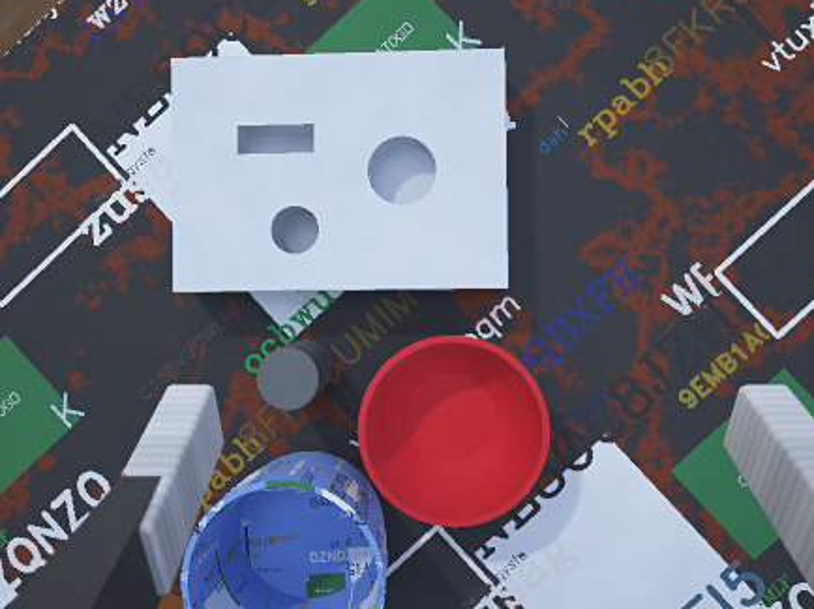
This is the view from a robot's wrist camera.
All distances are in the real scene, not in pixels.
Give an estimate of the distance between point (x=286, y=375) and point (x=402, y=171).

~10.8 cm

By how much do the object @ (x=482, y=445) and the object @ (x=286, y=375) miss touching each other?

~1.9 cm

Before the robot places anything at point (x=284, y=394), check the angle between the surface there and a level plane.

~0°

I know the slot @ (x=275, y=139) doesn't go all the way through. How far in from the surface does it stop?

~1.8 cm

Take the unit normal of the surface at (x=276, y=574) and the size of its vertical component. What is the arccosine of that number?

~1°

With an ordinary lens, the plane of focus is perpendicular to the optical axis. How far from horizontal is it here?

~2°

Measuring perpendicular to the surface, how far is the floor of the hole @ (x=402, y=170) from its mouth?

~1.8 cm

